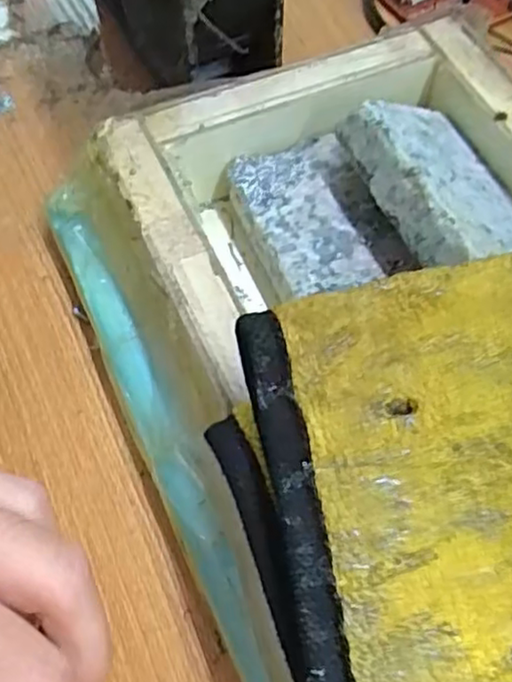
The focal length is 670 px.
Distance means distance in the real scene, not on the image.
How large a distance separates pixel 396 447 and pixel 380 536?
0.02m

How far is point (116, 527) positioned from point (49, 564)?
66 millimetres

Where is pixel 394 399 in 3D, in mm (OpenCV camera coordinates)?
(31, 14, 151)

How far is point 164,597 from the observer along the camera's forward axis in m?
0.18

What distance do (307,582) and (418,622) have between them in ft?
0.08

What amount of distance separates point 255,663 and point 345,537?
5.4 centimetres

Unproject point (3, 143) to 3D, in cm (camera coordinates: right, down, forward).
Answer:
(-10.3, -7.8, 28.6)

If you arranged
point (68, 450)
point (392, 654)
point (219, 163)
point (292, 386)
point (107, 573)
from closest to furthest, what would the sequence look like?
point (392, 654), point (292, 386), point (107, 573), point (68, 450), point (219, 163)

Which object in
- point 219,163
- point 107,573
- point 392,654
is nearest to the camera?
point 392,654

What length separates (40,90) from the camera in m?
0.30

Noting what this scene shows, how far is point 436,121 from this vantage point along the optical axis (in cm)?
24.1

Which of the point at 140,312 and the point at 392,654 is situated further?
the point at 140,312

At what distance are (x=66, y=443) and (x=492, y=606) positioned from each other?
5.40 inches

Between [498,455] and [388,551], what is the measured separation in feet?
0.11

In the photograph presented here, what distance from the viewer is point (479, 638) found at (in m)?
0.13

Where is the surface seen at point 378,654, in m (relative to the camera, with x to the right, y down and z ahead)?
(0.024, 0.061, 0.124)

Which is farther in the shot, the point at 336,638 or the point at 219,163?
the point at 219,163

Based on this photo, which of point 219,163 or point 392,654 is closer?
point 392,654

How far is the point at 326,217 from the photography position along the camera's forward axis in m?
0.23

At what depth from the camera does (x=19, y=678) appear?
0.375ft

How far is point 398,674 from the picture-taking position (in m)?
0.12

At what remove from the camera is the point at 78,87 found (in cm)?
30.3

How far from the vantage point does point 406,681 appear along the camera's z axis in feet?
0.39
